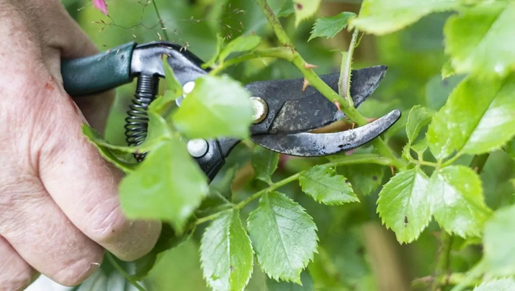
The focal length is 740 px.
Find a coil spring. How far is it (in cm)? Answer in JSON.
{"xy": [140, 112], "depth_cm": 34.9}
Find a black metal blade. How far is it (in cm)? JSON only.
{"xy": [326, 139], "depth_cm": 32.7}
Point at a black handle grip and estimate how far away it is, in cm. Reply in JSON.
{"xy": [97, 71], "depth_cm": 35.5}
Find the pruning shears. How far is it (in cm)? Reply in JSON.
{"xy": [267, 103], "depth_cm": 33.4}
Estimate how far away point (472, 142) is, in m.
0.27
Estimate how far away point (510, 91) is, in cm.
25.9
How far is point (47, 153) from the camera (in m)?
0.33
